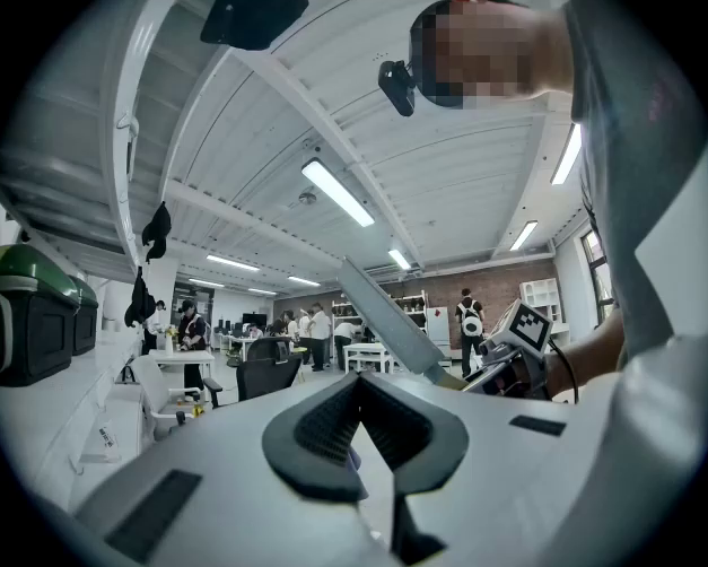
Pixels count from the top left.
[request] please estimate depth for pixel [460, 270]
[reply] 4.10 metres
[request] What's nearer the camera in this picture, pixel [416, 269] or pixel [337, 220]?
[reply] pixel [337, 220]
[request] Depth reading at pixel [253, 312]?
[reply] 4.47 metres
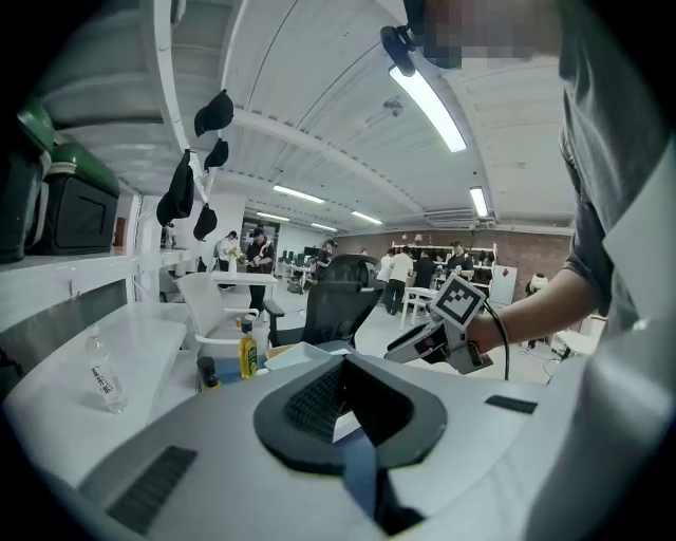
[request] please estimate depth for pixel [392, 167]
[reply] 2.42 metres
[request] What's nearer the camera in this picture, pixel [303, 133] or pixel [269, 361]?
[reply] pixel [269, 361]
[request] Depth reading at pixel [300, 320]?
[reply] 2.57 metres
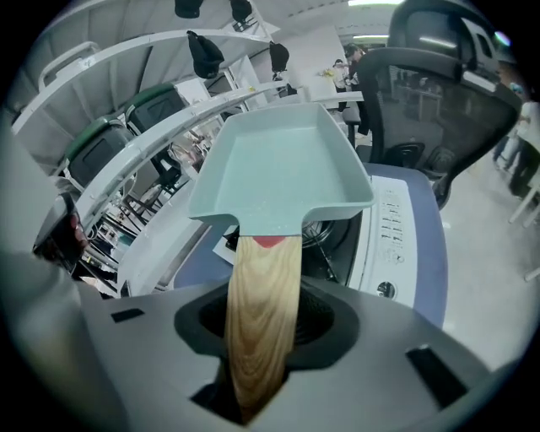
[request] please estimate depth for pixel [384, 229]
[reply] 0.15 metres
[request] What's nearer the camera in this picture, pixel [283, 181] or pixel [296, 303]?
[reply] pixel [296, 303]
[request] Depth reading at pixel [168, 245]?
[reply] 0.46 metres
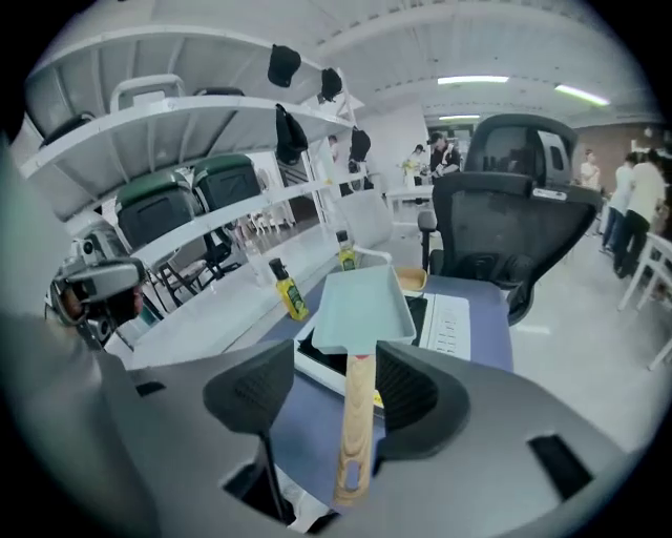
[request] please estimate depth for pixel [271, 171]
[reply] 2.84 metres
[request] What's nearer the camera in this picture, pixel [352, 315] or pixel [229, 263]?
[reply] pixel [352, 315]
[request] Depth reading at pixel [463, 295]?
[reply] 0.38 metres
